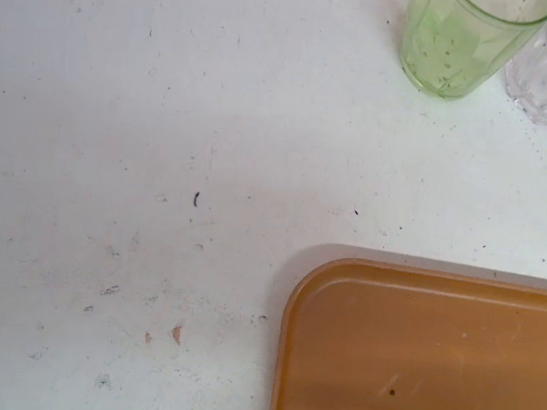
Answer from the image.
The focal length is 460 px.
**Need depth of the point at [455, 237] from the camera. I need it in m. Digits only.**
0.254

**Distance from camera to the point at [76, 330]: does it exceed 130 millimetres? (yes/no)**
yes

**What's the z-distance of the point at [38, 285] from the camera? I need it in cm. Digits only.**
23.7

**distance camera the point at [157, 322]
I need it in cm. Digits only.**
23.3

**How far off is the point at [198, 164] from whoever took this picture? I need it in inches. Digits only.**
10.2

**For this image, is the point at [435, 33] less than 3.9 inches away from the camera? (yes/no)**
no

